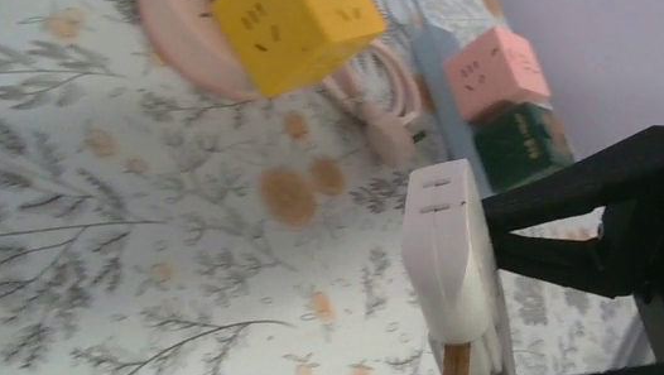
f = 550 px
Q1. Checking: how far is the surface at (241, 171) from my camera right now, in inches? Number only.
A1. 12.5

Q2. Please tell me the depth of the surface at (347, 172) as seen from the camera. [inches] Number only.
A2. 14.9

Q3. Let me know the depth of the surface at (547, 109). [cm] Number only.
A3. 44.3

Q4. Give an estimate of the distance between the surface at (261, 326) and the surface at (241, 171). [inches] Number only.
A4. 3.5

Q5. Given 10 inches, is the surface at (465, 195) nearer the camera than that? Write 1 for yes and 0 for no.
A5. 1

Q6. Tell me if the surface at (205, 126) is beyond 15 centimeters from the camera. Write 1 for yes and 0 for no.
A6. 1

